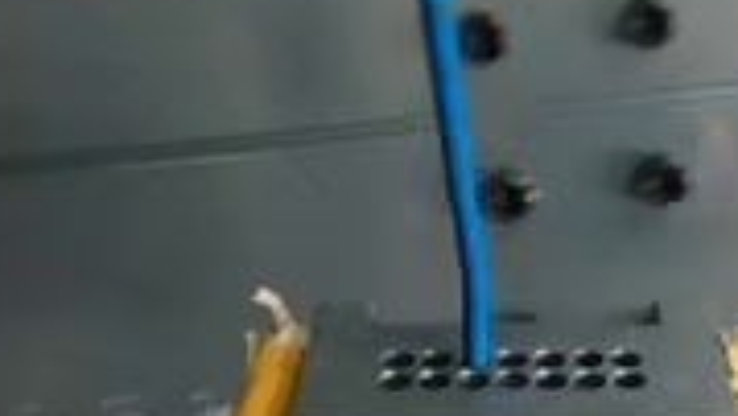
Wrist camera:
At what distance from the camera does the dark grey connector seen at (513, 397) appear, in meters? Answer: 0.122
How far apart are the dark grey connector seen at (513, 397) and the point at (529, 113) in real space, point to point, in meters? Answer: 0.116
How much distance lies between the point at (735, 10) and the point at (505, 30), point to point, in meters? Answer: 0.042
